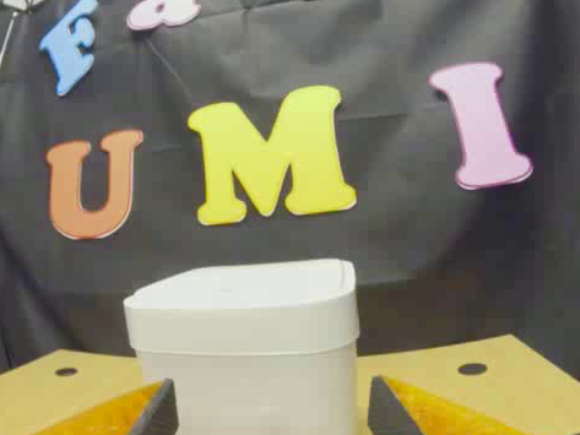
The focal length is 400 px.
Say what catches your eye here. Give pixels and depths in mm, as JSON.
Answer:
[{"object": "white desktop garbage bin", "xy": [247, 398], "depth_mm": 277}]

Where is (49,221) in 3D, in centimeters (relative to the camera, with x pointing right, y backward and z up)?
(-65.4, -92.3, -1.3)

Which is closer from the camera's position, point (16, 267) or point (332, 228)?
point (332, 228)

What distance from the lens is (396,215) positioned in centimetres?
77.1

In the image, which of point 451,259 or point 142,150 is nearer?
point 451,259

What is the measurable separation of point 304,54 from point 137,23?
0.51 m

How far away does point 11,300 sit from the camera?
898mm

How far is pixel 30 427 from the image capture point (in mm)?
441

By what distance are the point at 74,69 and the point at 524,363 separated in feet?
4.56

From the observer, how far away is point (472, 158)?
729mm

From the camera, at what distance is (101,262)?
0.89m

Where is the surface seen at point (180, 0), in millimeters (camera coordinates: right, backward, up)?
(-298, -906, 689)

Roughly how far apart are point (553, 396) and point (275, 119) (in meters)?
0.81

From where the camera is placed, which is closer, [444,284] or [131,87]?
[444,284]

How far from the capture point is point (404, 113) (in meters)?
0.78

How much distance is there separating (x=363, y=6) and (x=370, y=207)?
554 mm

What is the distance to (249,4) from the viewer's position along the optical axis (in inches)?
34.50

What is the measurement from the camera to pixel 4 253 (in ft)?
3.02
